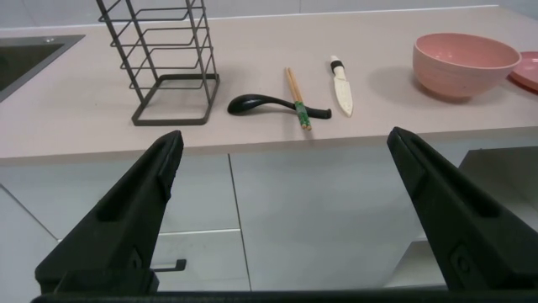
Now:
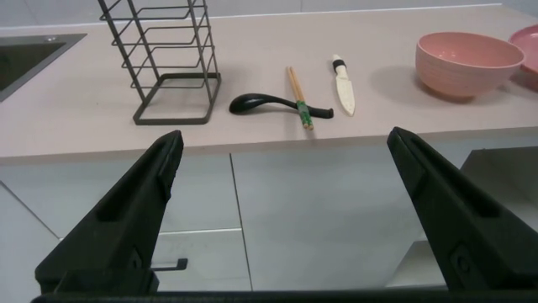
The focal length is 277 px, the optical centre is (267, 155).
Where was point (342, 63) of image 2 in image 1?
[340, 64]
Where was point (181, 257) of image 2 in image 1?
[179, 258]
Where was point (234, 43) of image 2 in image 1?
[232, 44]
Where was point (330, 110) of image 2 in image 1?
[328, 111]
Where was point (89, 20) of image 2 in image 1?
[87, 21]
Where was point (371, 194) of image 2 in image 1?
[370, 194]
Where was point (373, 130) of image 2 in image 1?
[372, 131]
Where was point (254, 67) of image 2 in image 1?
[252, 68]
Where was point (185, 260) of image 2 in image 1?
[183, 261]
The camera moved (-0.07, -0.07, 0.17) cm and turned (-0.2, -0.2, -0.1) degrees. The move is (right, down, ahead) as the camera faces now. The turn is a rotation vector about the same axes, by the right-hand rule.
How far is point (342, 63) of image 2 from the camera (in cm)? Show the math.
Match in image 1: (340, 64)
Lens distortion: small
Without the rotation = (340, 64) rotated by (0.2, 0.2, 0.1) degrees = (341, 63)
Shift in x = 341 - 342 = -1 px, too small to triangulate
Depth by eye ≈ 53.7 cm
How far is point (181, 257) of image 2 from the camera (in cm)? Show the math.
Match in image 1: (179, 258)
Lens distortion: small
Without the rotation = (179, 258) rotated by (0.2, 0.2, 0.1) degrees = (180, 257)
Shift in x = 180 - 181 = -1 px, too small to triangulate
Depth by eye ≈ 61.4 cm
